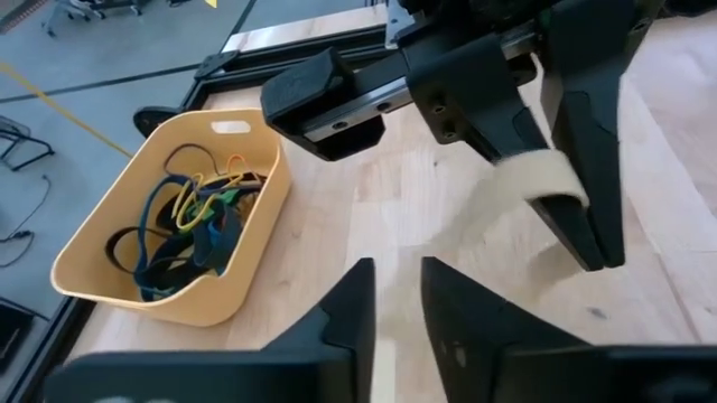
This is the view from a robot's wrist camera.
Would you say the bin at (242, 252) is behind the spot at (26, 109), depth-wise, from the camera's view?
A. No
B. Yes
A
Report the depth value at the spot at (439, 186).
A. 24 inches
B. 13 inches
B
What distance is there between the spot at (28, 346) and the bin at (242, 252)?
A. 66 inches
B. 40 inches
A
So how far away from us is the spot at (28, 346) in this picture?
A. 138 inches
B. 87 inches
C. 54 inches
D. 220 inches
C
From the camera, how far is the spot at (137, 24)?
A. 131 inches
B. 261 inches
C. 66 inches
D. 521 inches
A
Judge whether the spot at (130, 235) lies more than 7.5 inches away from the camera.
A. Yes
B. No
A
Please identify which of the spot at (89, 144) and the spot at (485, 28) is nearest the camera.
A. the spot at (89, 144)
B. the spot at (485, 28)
B
